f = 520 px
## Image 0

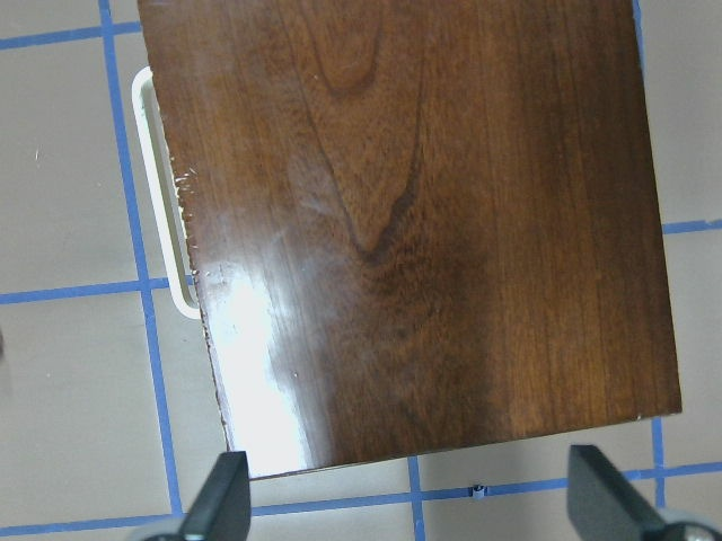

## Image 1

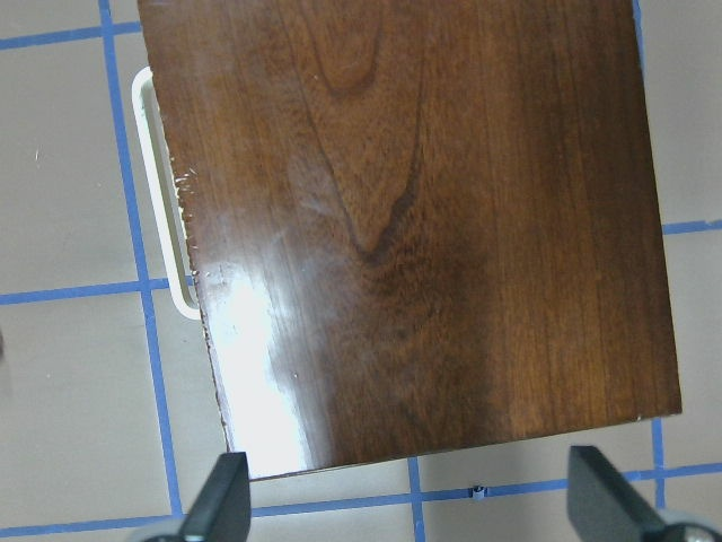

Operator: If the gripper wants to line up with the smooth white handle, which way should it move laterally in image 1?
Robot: Left.
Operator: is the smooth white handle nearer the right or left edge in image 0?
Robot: Left.
